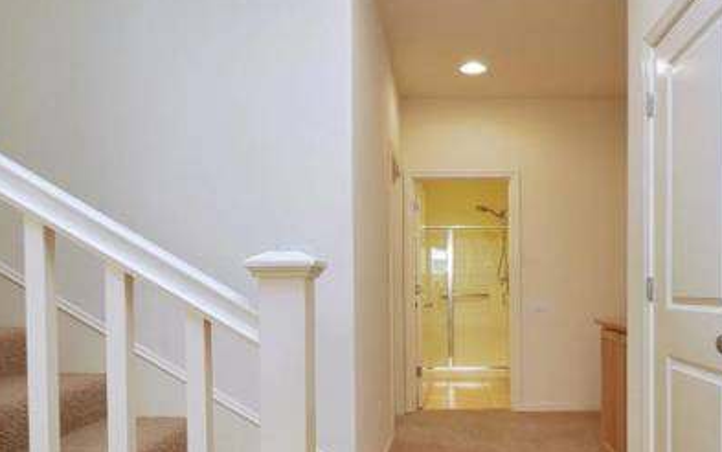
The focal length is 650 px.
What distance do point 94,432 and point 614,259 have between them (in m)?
4.11

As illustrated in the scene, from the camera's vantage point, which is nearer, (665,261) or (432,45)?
(665,261)

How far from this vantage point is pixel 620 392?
3.08m

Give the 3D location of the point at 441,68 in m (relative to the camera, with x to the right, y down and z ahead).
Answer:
(0.61, -1.09, 4.71)

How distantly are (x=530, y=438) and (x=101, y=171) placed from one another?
2.89 m

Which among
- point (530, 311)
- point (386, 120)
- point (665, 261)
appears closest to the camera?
point (665, 261)

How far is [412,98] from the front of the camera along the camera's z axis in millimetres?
5424

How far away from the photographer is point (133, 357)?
1274mm

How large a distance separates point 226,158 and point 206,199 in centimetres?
17

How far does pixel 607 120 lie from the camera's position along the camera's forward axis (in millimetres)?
5163

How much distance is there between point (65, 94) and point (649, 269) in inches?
90.3

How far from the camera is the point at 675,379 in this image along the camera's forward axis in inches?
77.5

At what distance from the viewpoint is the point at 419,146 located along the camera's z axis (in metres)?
5.37

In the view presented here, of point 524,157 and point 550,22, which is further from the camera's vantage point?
point 524,157

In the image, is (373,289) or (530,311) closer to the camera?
(373,289)

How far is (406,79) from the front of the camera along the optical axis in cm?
499

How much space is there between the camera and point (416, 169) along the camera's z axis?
5.34m

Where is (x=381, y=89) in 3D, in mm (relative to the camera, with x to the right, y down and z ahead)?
(148, -756, 3809)

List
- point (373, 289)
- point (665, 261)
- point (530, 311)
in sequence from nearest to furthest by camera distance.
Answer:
point (665, 261) < point (373, 289) < point (530, 311)

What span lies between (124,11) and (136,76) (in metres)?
0.24

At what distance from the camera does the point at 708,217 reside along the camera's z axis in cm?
176

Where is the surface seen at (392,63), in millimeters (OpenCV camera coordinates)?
(252, -1080, 4574)

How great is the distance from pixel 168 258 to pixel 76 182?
1.66 m
